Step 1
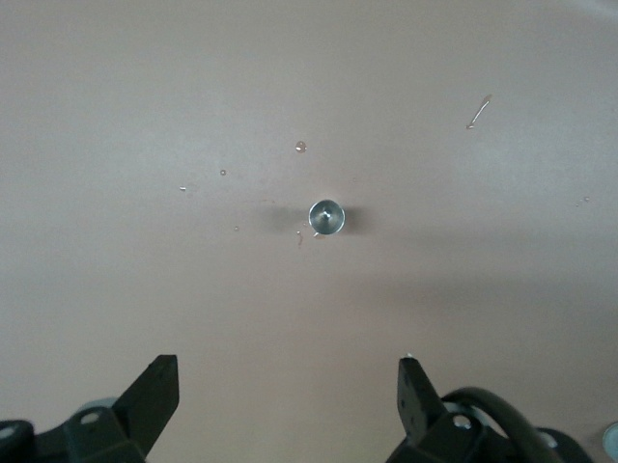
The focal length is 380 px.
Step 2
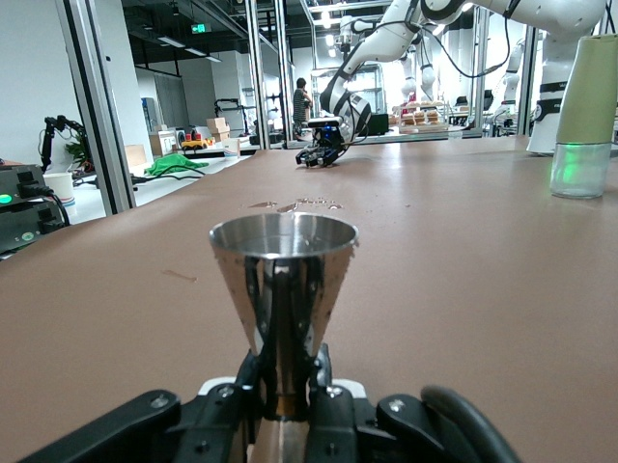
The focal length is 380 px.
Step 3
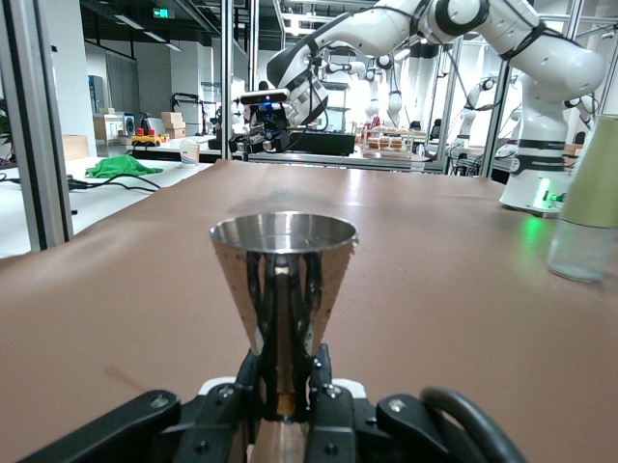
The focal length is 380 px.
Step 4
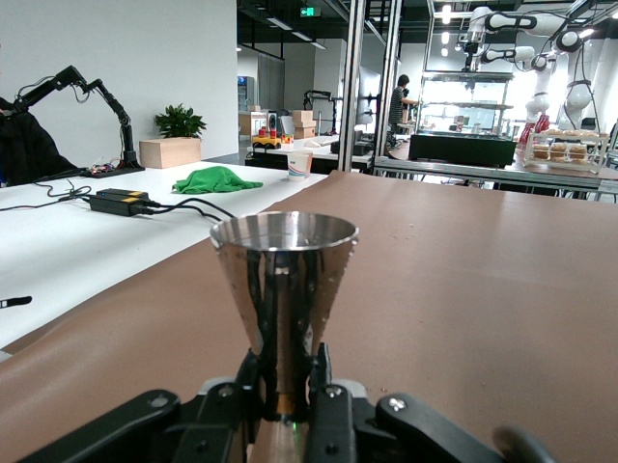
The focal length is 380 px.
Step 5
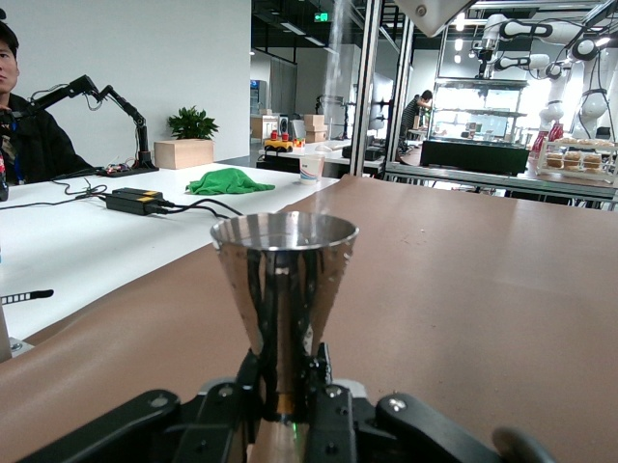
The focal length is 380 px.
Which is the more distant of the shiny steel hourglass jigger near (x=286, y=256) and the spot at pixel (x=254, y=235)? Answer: The more distant is the spot at pixel (x=254, y=235).
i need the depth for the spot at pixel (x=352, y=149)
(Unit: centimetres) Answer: 140.1 centimetres, roughly.
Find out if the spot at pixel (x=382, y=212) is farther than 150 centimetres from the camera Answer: no
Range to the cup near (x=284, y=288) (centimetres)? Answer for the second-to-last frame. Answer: I'd estimate 10.2 centimetres.
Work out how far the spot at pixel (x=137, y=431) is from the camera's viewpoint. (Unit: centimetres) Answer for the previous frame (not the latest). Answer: 9.9 centimetres or so.
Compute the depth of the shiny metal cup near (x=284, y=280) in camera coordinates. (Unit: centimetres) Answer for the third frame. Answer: That's 10.1 centimetres.
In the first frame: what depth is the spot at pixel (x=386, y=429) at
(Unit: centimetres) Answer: Depth: 66.2 centimetres.
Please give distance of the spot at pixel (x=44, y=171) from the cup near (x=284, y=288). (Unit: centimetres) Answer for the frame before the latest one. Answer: About 179.6 centimetres, straight-line.
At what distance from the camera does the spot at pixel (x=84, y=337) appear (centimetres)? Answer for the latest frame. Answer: It's about 35.1 centimetres away.
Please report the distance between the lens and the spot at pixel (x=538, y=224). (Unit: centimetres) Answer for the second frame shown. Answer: Its depth is about 47.7 centimetres.
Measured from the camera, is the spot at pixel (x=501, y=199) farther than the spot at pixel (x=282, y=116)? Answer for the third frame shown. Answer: yes
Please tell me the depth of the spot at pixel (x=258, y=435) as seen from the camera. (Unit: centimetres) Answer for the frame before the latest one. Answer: Roughly 12.9 centimetres from the viewpoint.
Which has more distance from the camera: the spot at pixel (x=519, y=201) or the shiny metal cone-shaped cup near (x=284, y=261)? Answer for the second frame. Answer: The spot at pixel (x=519, y=201), I'd say.
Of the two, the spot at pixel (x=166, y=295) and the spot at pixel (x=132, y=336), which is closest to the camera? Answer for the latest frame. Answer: The spot at pixel (x=132, y=336), it seems.
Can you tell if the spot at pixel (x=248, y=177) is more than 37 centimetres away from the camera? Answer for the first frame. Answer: yes
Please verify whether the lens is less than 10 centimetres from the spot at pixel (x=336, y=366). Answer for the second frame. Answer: no
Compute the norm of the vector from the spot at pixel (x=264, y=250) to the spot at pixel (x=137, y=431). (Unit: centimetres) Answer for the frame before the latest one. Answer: 5.9 centimetres
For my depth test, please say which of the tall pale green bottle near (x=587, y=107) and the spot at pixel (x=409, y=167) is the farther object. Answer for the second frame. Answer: The spot at pixel (x=409, y=167) is the more distant one.
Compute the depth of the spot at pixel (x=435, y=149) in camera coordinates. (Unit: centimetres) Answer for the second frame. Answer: Looks like 134.6 centimetres.
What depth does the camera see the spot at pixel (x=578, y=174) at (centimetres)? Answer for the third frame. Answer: 53.1 centimetres, roughly.
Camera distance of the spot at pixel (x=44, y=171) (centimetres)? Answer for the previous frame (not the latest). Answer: It's 151.0 centimetres away.
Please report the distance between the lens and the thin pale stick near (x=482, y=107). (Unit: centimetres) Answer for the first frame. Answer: The depth is 58.8 centimetres.
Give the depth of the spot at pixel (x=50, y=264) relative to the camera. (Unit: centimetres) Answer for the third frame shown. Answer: Roughly 47.5 centimetres.
